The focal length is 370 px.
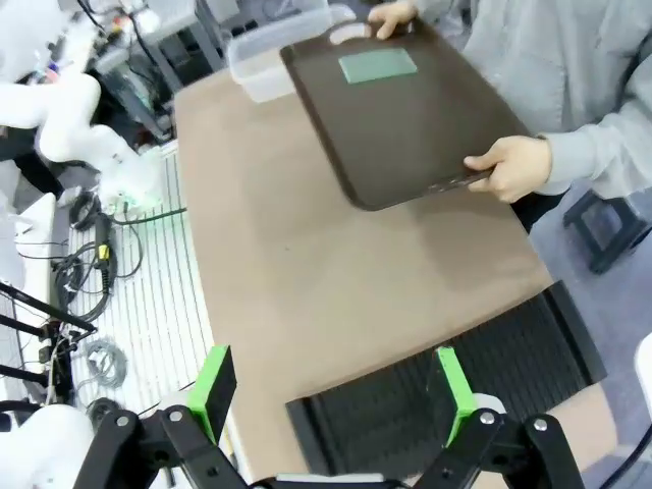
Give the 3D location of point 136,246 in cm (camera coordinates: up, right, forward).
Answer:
(2.8, -52.9, 92.5)

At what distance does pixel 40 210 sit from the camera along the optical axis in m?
1.035

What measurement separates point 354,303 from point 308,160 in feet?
1.034

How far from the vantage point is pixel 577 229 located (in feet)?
4.487

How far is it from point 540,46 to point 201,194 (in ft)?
2.307

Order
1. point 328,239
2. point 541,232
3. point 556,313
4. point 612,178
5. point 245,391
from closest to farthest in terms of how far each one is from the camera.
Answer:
point 612,178 → point 556,313 → point 245,391 → point 328,239 → point 541,232

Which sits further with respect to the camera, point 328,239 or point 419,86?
point 328,239

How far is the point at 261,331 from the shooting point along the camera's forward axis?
619 millimetres

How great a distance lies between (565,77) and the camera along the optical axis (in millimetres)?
394

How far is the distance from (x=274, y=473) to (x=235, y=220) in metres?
0.479

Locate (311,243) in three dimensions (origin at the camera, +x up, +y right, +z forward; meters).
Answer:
(0.022, -0.026, 0.660)

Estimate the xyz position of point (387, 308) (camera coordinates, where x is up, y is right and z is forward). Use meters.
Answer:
(-0.085, 0.101, 0.587)

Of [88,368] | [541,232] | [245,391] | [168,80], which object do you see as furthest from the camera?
[168,80]

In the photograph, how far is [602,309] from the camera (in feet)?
4.054

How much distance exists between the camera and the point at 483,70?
0.526 meters

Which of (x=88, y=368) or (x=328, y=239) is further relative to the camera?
(x=88, y=368)

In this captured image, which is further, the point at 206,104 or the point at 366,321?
the point at 206,104

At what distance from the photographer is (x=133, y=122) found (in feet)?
7.341

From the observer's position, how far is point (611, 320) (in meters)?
1.207

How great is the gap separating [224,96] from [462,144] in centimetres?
66.5

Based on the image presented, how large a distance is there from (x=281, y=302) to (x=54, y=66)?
2101 mm

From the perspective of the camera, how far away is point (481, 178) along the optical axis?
1.449 ft

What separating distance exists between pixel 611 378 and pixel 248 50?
5.789 ft
